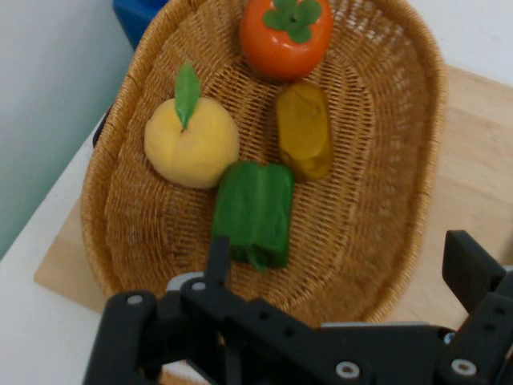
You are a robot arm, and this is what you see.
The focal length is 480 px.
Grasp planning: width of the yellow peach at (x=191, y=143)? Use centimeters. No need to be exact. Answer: Roughly 8 centimeters.
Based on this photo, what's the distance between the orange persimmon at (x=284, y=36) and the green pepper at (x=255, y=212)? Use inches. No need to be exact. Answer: Roughly 6 inches.
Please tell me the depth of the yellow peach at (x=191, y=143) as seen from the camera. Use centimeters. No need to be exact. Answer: Roughly 39 centimeters.
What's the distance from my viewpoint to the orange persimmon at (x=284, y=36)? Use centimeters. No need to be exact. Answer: Roughly 43 centimeters.
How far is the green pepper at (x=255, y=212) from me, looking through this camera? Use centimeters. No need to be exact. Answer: Roughly 37 centimeters.
